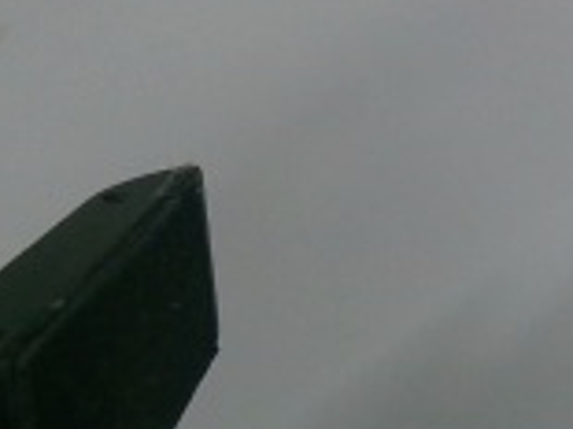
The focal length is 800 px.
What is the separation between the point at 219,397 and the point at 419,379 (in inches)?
1.34

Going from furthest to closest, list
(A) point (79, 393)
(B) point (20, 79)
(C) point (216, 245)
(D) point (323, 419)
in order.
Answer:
(B) point (20, 79) → (C) point (216, 245) → (D) point (323, 419) → (A) point (79, 393)

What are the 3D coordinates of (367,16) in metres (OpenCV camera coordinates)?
(0.018, -0.043, 0.173)

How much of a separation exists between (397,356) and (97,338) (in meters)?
0.07

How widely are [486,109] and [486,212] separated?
23mm

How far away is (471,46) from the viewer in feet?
0.53

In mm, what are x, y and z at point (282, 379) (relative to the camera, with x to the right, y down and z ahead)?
(0, 27, 140)

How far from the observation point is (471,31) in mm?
163

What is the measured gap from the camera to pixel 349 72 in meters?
0.17

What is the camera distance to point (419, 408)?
0.427 ft

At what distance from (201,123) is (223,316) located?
0.144 ft

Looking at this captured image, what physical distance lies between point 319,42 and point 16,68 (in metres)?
0.07

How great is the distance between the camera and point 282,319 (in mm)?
145

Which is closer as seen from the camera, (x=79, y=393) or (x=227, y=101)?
(x=79, y=393)

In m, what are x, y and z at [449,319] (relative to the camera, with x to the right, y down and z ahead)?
(0.028, 0.018, 0.135)

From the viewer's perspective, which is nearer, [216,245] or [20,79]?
[216,245]

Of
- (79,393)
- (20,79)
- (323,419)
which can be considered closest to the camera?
(79,393)

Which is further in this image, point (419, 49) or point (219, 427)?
point (419, 49)

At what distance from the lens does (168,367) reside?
0.297ft

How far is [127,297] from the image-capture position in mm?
81

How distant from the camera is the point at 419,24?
0.551 ft

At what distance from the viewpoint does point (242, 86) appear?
0.17 meters

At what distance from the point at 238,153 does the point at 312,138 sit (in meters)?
0.01
